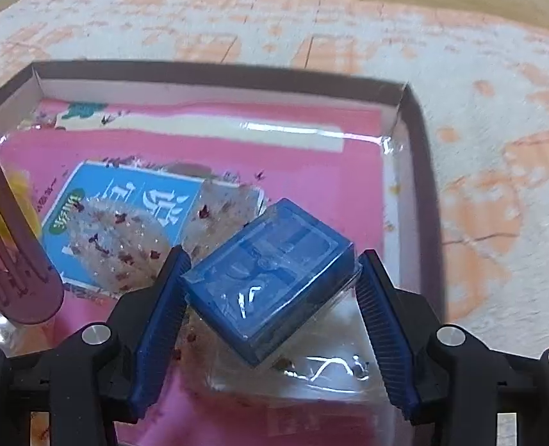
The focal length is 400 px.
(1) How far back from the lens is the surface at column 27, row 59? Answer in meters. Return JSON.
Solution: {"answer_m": 0.350}
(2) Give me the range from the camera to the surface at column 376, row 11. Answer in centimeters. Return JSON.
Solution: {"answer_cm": 40.6}
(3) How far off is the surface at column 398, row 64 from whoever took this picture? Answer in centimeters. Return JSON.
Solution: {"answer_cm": 30.8}
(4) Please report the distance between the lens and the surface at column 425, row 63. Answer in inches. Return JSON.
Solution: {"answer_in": 12.3}
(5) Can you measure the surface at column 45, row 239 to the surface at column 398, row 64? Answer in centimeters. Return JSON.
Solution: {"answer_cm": 30.0}
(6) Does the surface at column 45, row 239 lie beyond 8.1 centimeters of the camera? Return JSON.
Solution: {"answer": true}
